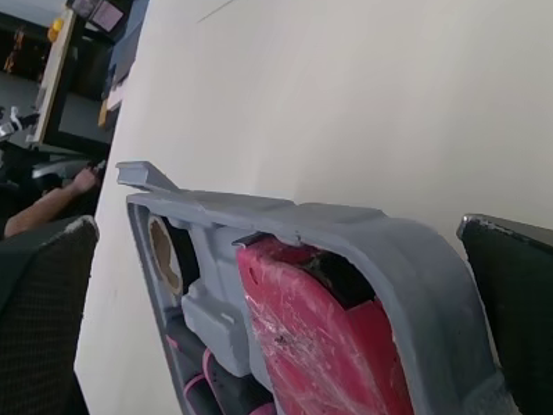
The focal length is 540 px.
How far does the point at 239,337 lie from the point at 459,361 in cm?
9.7

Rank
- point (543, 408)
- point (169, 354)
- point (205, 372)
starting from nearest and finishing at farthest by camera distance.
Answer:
1. point (543, 408)
2. point (205, 372)
3. point (169, 354)

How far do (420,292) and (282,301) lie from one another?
37 mm

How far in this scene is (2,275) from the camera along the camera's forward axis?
6.6cm

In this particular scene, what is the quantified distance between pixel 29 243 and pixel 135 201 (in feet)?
0.512

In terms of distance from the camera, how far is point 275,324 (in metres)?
0.123

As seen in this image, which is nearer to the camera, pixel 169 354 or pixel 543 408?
pixel 543 408

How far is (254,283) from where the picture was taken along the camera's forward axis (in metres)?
0.127

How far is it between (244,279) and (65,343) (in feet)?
0.185

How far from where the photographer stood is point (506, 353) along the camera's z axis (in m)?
0.084

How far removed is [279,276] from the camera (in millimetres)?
114

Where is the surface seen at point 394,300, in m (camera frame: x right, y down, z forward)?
(0.017, 0.014, 0.082)

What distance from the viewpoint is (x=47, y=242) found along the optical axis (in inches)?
3.03

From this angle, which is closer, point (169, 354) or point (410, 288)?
point (410, 288)

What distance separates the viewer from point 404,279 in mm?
84

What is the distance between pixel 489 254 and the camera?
0.287ft

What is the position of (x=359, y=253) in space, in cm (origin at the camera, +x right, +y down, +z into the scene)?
(1.3, 0.7, 8.7)

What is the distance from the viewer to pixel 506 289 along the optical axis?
0.083 metres

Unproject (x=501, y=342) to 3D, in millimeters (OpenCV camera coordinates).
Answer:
(34, 20, 85)

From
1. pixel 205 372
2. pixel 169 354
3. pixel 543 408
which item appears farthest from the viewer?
pixel 169 354

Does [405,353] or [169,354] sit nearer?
[405,353]

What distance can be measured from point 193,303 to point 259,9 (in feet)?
0.811

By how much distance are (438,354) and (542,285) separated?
18mm
